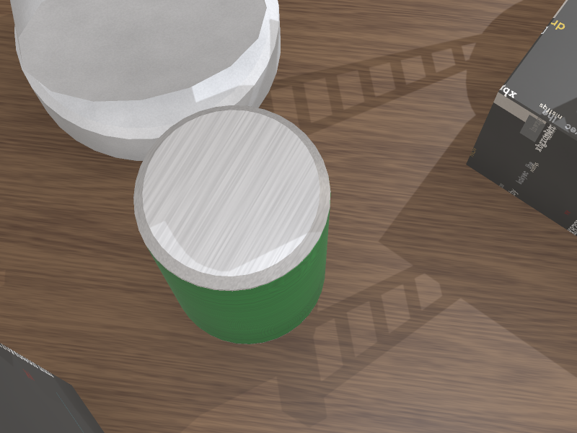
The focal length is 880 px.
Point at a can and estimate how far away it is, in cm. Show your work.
Location: (237, 221)
Endpoints: (135, 216), (327, 231)
Apparent size = √((327 - 135)² + (231 - 216)²) = 193 px
Real size ≈ 7.2 cm
Distance from the camera = focal length · real size / apparent size = 880 · 7.2 / 193 = 32.8 cm
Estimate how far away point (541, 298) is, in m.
0.424
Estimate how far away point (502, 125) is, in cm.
39.2
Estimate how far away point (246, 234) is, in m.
0.322
